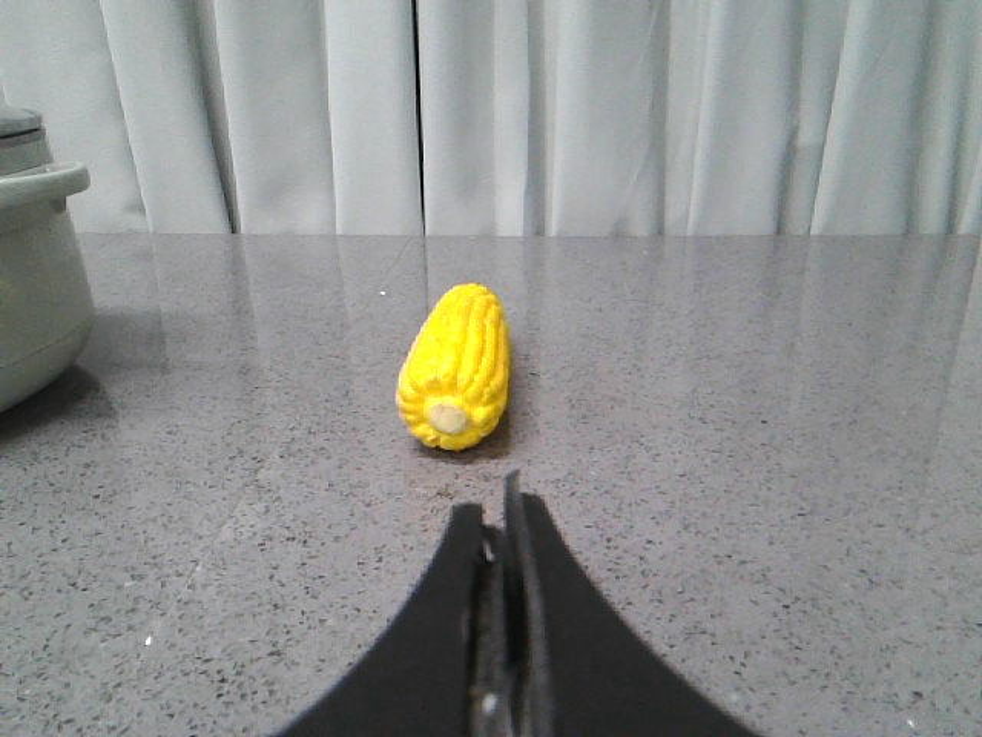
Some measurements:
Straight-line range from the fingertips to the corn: 22 cm.
